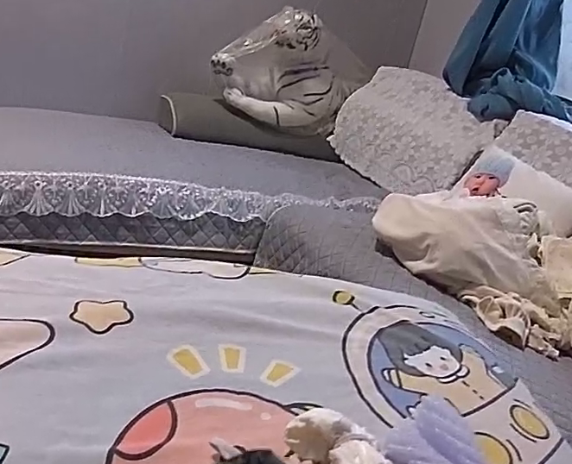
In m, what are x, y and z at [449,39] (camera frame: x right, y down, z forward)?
(0.752, -0.943, 2.315)

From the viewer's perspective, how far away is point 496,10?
1.743 m

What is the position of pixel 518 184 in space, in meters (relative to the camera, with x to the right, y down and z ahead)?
(0.608, -0.150, 1.313)

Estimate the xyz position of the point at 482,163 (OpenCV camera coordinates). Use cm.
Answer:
(56.1, -22.0, 146.4)

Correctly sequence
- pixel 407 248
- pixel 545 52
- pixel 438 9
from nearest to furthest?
pixel 407 248 < pixel 545 52 < pixel 438 9

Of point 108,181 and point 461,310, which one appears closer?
point 461,310

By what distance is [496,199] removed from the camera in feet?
3.565

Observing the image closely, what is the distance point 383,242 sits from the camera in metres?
1.258

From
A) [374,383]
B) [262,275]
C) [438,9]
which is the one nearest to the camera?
[374,383]

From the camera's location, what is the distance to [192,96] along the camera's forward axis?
208.9cm

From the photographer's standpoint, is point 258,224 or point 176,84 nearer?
point 258,224

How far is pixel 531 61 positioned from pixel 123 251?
5.130 feet

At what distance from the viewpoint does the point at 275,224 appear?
1.361 m

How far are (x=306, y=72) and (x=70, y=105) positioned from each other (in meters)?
0.958

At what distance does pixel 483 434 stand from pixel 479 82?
5.586ft

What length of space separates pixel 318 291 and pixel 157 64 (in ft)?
5.945

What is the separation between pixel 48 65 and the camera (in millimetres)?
1917

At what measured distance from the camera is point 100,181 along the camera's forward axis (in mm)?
1242

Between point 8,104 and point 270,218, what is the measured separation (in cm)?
128.3

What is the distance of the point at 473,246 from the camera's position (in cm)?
104.2

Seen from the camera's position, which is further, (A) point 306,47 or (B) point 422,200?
(A) point 306,47

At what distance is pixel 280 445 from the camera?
33.0 cm

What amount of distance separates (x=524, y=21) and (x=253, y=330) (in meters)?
1.838
